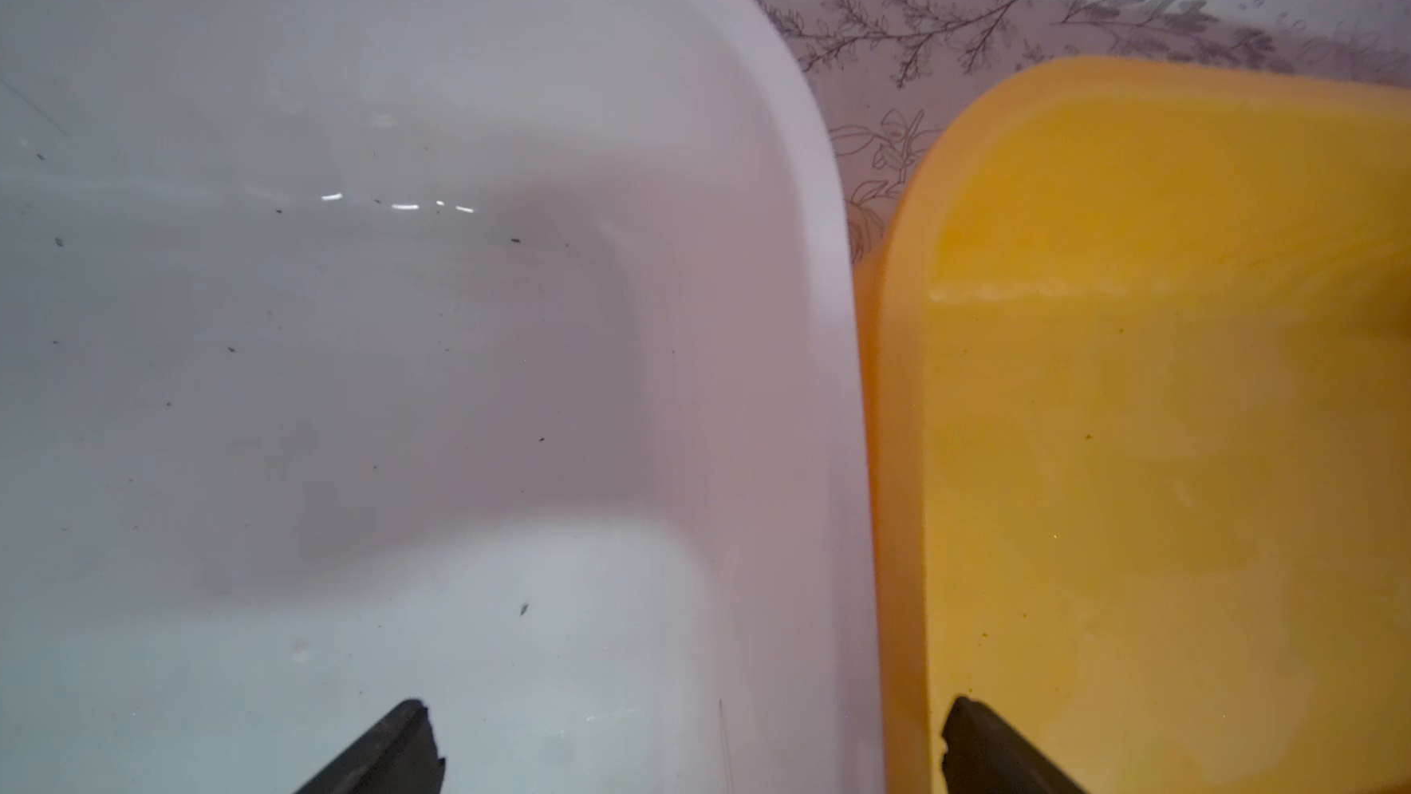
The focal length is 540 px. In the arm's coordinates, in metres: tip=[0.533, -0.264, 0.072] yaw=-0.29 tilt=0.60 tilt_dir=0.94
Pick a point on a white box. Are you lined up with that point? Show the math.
White box: pixel (814, 252)
Going straight down, the gripper lands at: (660, 630)
Error right in the picture ≈ 0.014 m
Error up in the picture ≈ 0.072 m
Picture right, in the arm's axes = (cos(yaw), sin(yaw)) = (cos(-0.29), sin(-0.29)) = (0.958, -0.286)
Picture up, in the arm's axes = (-sin(yaw), cos(yaw)) = (0.286, 0.958)
Move = error right × picture right + error up × picture up = 0.014 × (0.958, -0.286) + 0.072 × (0.286, 0.958) = (0.034, 0.065) m
Target = tip + move = (0.533, -0.264) + (0.034, 0.065) = (0.567, -0.199) m
Length of the move = √(0.034² + 0.065²) = 0.073 m
Lined up (within 0.02 m)? 0.073 ≥ 0.02, so no
